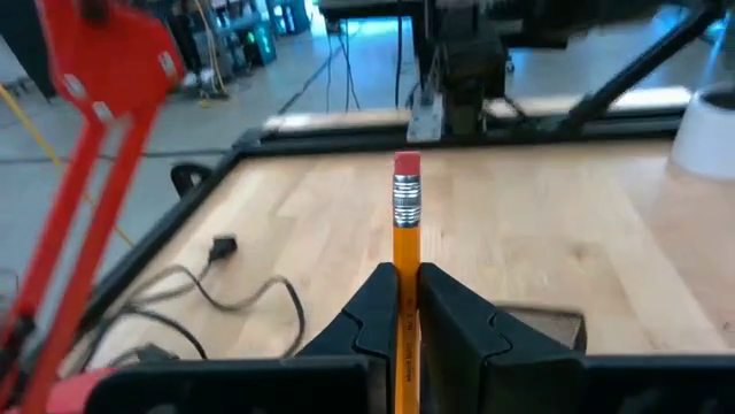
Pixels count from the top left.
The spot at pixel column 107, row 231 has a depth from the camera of 19.1 cm.
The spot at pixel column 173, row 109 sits 371.6 cm from the camera.
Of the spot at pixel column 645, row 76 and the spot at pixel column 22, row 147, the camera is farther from the spot at pixel column 22, row 147.
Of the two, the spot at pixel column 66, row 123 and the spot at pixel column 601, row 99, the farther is the spot at pixel column 66, row 123.
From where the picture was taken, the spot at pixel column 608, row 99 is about 46.6 cm away.
